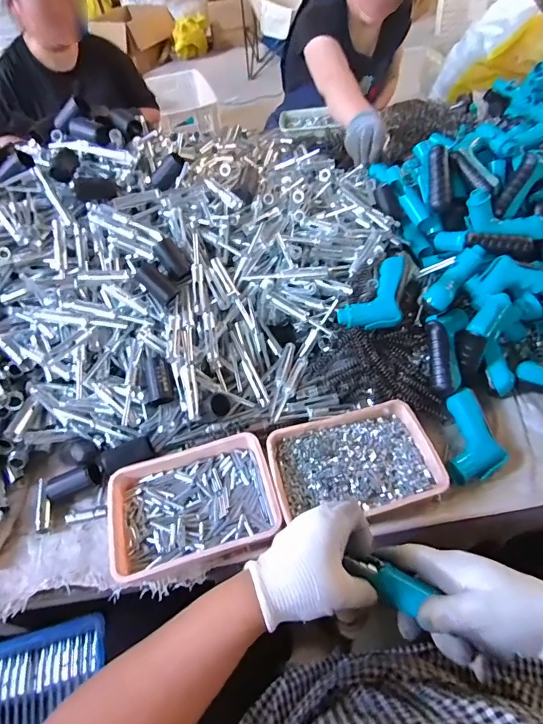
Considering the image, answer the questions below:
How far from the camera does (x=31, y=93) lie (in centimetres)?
134.0

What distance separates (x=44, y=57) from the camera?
4.290ft

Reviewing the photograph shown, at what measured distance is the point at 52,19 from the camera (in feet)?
3.98

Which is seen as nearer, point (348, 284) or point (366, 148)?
point (348, 284)

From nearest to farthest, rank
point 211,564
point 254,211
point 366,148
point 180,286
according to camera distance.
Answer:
point 211,564
point 180,286
point 254,211
point 366,148

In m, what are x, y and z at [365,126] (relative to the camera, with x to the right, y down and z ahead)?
(0.186, -0.466, 0.814)

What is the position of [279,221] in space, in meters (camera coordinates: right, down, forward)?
(0.014, -0.234, 0.686)

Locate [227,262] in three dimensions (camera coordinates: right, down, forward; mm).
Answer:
(-72, -164, 679)

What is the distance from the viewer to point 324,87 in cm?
102.8

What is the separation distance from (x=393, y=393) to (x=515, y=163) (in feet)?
1.55

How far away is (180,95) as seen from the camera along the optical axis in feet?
7.60

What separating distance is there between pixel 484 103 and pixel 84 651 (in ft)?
5.16

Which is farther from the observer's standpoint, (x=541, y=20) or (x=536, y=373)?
(x=541, y=20)

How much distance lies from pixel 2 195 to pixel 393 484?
743 millimetres

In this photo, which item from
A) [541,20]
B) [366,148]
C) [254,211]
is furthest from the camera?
[541,20]

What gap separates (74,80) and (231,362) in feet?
4.31

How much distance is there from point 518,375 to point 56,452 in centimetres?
68.3

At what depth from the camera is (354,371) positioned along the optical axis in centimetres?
60.9

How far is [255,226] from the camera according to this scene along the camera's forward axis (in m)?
0.68

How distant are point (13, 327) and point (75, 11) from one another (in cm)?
119.4

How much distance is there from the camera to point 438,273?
2.237 ft

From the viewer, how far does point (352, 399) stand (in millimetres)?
611

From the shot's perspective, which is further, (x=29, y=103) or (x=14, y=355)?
(x=29, y=103)
